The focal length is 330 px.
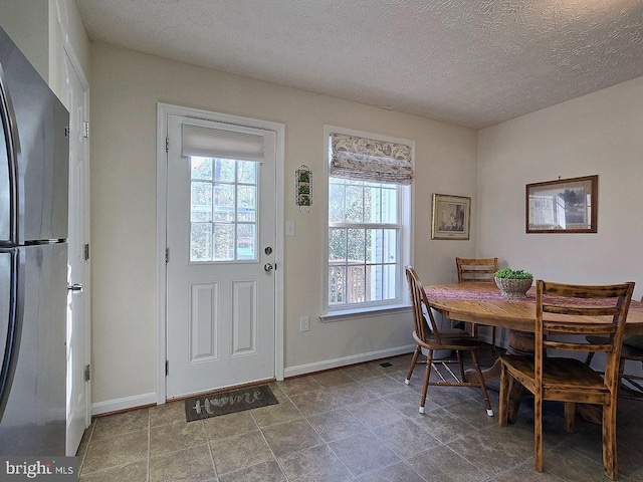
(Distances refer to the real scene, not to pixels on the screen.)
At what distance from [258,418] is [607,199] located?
3.20 metres

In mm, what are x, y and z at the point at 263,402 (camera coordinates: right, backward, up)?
(-409, -2311, -1140)

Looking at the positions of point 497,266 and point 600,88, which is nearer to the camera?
point 600,88

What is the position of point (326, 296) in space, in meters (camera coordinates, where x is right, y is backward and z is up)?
(0.04, -2.89, -0.49)

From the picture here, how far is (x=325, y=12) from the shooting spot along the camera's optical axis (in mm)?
1801

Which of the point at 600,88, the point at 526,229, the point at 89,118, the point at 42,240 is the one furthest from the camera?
the point at 526,229

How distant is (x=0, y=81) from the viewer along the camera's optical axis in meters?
0.60

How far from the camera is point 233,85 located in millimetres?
2496

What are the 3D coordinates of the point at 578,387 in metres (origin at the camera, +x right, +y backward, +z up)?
(1.27, -1.62, -0.72)

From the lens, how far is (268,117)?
262 cm

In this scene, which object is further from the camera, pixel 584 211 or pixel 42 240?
pixel 584 211

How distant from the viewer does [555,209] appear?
10.0ft

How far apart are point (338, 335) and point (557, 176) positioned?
2.52 meters

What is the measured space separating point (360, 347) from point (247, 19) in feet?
8.76

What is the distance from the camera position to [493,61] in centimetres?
228

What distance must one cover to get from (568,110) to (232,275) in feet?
10.8

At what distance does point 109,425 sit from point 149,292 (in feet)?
2.70

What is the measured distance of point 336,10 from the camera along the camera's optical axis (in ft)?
5.84

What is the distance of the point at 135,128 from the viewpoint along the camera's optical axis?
219 centimetres

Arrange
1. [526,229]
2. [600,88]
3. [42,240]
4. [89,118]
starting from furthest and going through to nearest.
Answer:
1. [526,229]
2. [600,88]
3. [89,118]
4. [42,240]

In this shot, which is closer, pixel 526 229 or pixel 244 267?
pixel 244 267

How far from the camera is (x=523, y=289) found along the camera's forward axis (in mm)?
2311

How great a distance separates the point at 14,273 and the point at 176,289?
1743 mm
